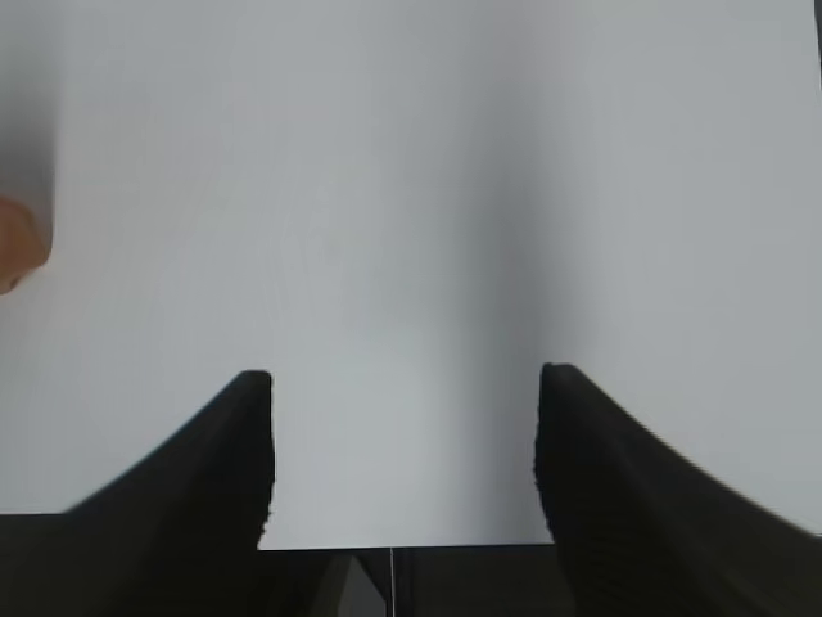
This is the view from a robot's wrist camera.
how far is the bottle off the gripper centerline, left or right?
A: 0.223 metres to the left
B: 0.223 metres to the right
=> A
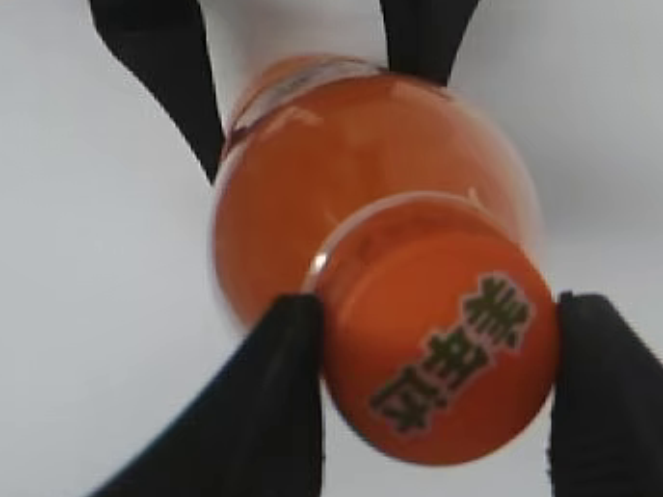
how far is the bottle off the gripper centerline, left or right?
=> 0.010 metres to the left.
